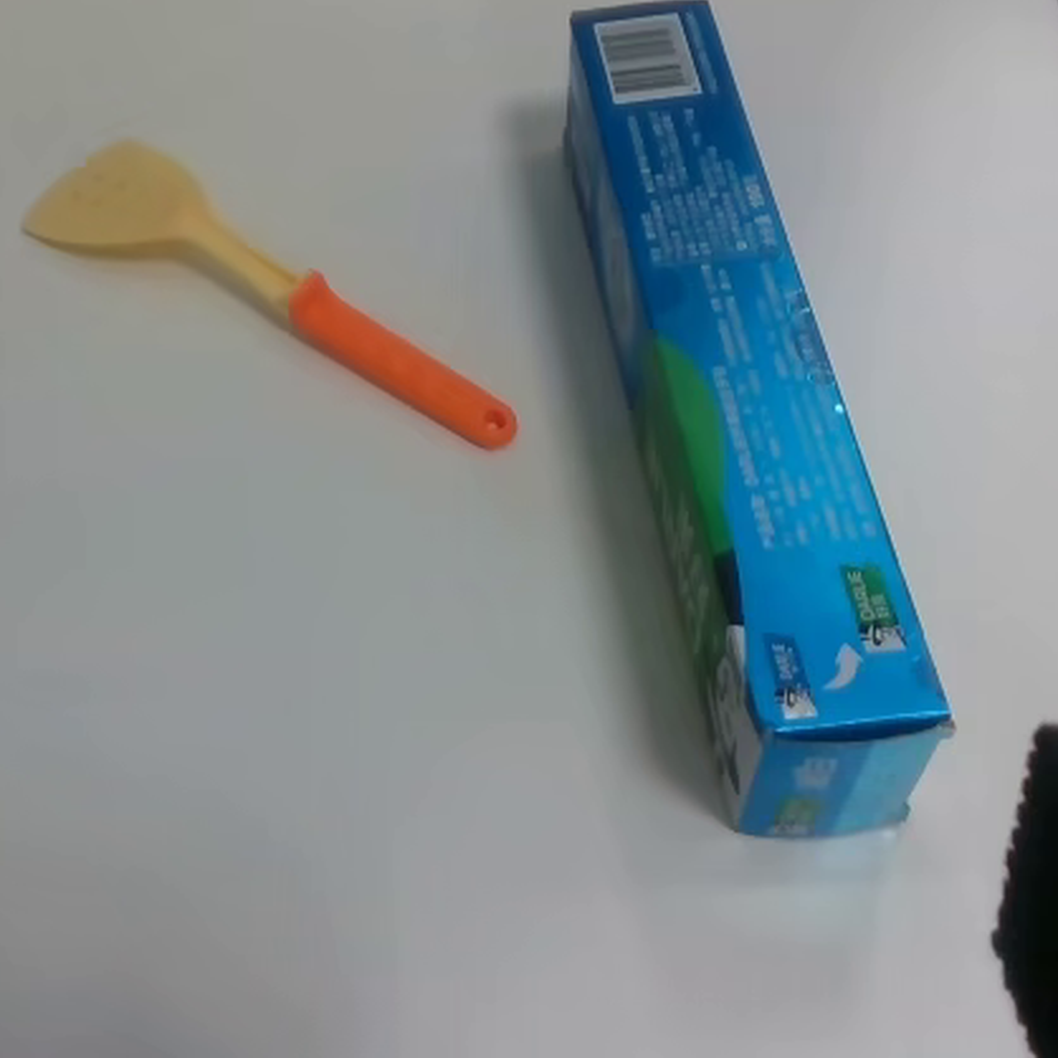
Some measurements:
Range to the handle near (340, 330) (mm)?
451 mm.

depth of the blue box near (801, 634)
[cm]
34.3 cm.

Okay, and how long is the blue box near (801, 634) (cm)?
24.3 cm.

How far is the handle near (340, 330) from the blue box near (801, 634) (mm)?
170 mm.

